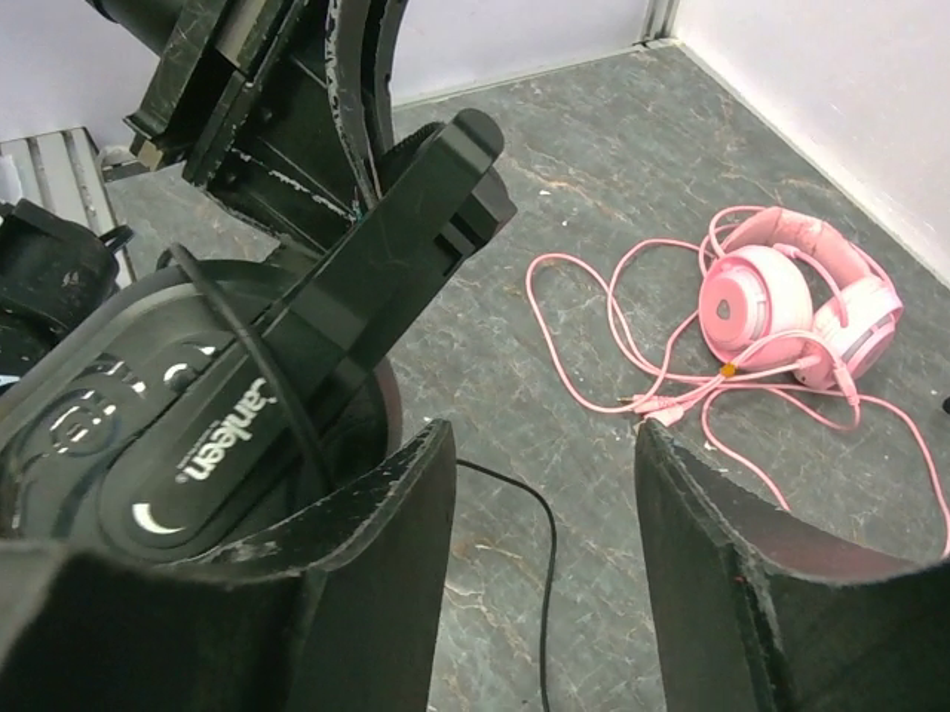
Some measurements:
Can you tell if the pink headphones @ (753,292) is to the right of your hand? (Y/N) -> Y
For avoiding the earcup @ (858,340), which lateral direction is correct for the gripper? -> left
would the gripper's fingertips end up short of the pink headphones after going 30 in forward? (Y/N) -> N
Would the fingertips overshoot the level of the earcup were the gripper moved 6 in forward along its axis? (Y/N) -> N
